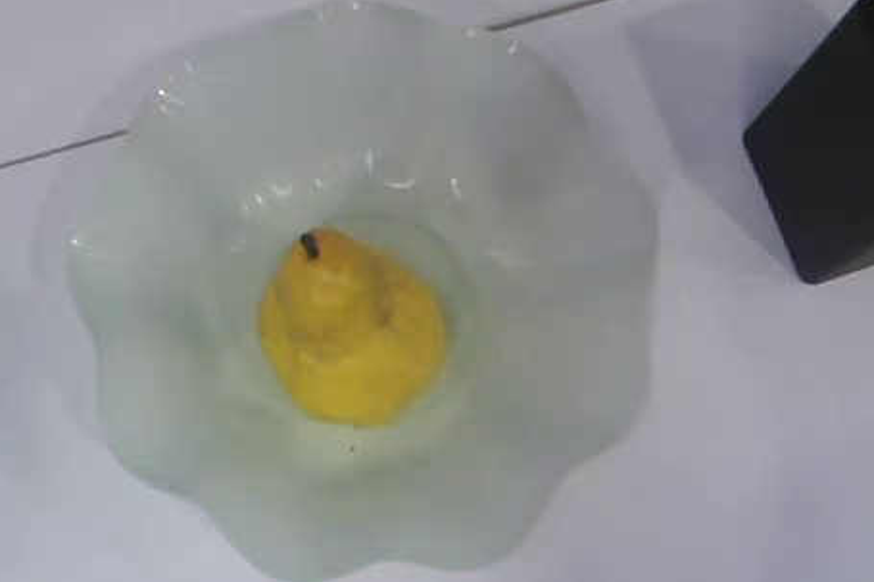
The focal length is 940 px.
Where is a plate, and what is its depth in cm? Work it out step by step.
Pixel: (540, 379)
Opposite edges: (136, 115), (588, 456)
Size in pixels = sqrt((588 - 136)^2 + (456 - 115)^2) = 566 px
Real size ≈ 20.8 cm
Depth = focal length * real size / size in pixels = 940 * 20.8 / 566 = 34.5 cm
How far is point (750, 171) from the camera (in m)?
0.410
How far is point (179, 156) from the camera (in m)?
0.363
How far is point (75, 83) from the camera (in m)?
0.414
